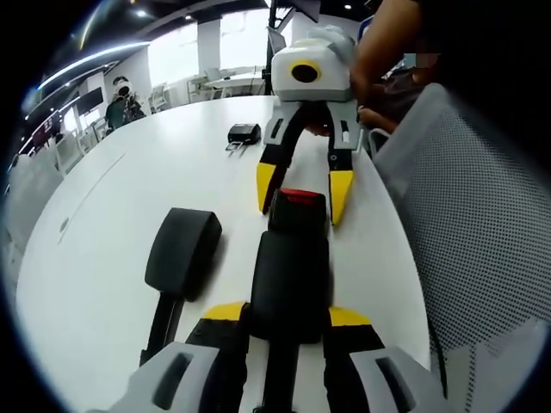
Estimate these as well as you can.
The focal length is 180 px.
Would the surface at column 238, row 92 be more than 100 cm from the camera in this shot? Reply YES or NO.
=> YES.
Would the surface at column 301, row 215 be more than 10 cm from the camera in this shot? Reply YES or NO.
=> YES.
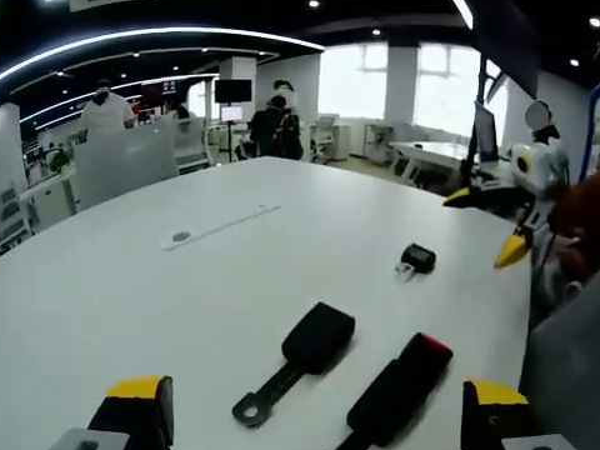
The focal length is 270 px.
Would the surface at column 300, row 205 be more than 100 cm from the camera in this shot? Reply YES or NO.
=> NO.
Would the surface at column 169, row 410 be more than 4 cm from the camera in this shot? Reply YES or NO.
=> YES.
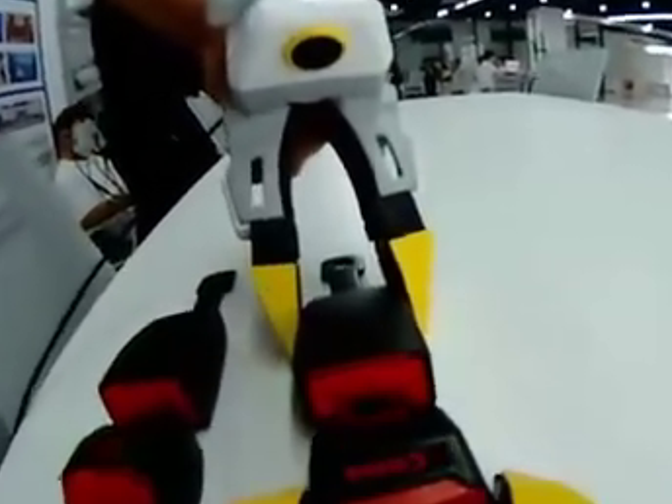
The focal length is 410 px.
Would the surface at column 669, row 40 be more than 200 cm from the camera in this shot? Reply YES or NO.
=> YES.
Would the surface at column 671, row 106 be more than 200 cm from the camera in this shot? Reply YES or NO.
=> YES.
